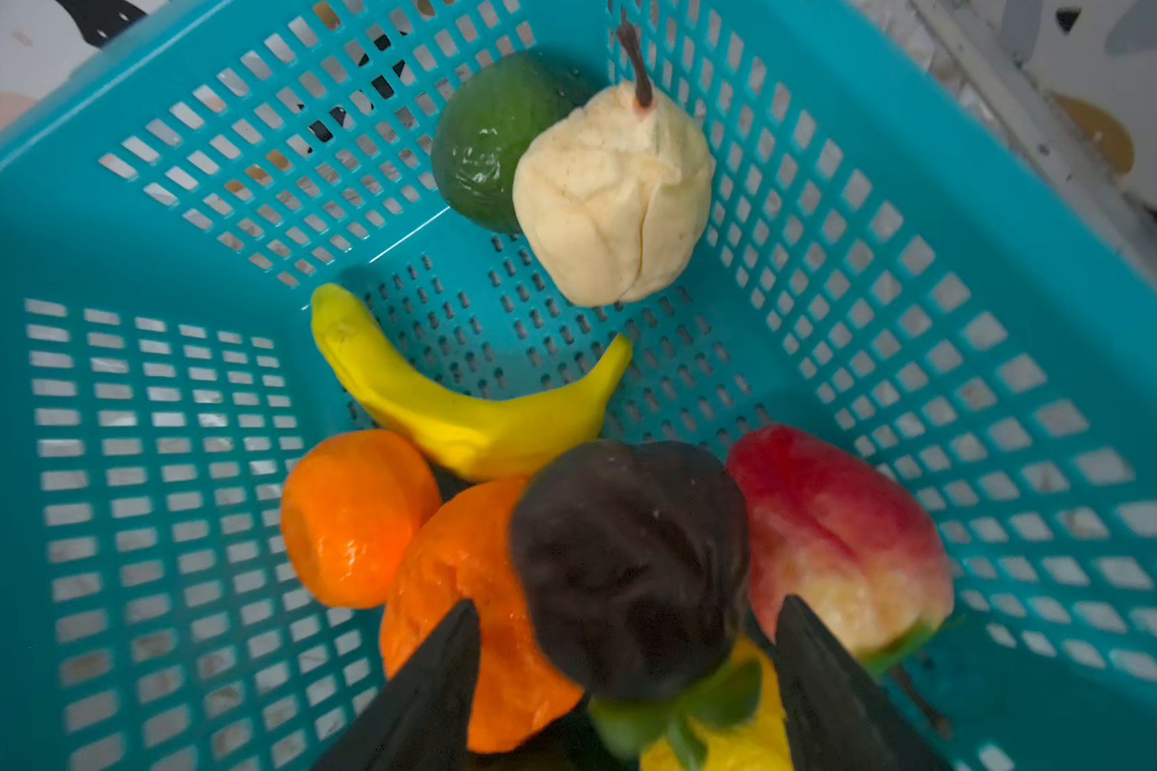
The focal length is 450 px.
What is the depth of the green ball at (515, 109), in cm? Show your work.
Actual size ≈ 7.2 cm
Opposite edges: (459, 212), (548, 52)
Apparent size = √((548 - 459)² + (212 - 52)²) = 183 px
Distance = focal length × actual size / apparent size = 450 × 7.2 / 183 = 17.7 cm
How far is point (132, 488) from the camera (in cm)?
14.9
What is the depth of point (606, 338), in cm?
20.5
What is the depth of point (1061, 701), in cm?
12.4
